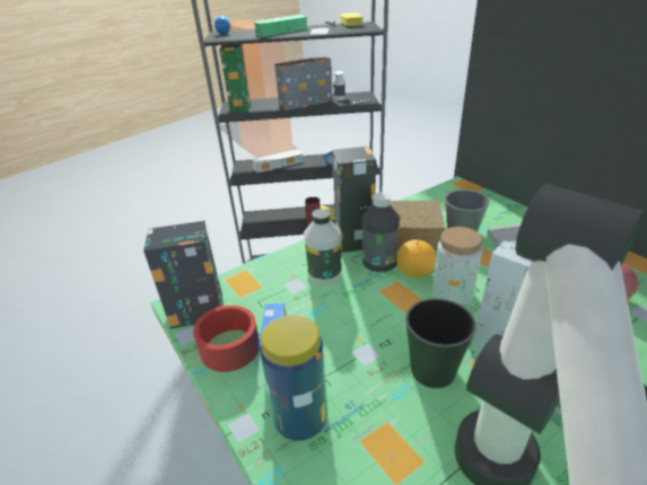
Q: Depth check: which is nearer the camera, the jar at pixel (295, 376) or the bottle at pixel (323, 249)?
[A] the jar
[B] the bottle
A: [A]
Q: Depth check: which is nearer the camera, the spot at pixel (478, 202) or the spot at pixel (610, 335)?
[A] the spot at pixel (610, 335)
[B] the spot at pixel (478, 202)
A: [A]
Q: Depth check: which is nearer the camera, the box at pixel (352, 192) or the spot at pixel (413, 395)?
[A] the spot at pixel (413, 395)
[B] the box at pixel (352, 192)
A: [A]
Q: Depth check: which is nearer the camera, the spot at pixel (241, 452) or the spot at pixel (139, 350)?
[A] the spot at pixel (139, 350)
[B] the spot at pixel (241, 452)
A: [B]
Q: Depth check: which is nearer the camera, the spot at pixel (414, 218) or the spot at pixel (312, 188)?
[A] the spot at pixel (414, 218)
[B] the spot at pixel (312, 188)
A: [A]
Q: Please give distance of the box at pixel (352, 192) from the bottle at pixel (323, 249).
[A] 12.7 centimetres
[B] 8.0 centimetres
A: [A]
